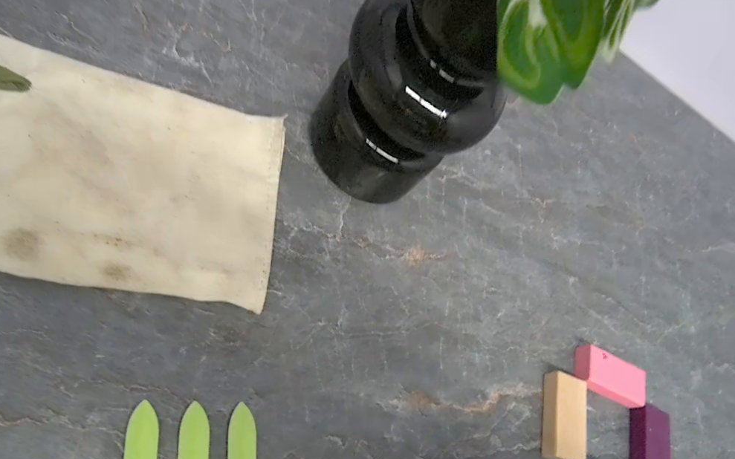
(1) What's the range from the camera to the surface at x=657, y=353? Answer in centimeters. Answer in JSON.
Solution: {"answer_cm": 46.5}
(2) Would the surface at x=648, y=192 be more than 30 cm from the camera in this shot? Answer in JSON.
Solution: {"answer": true}
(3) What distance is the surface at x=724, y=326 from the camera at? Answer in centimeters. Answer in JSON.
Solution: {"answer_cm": 52.9}
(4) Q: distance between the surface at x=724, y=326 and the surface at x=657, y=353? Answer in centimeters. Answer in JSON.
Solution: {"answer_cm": 11.8}
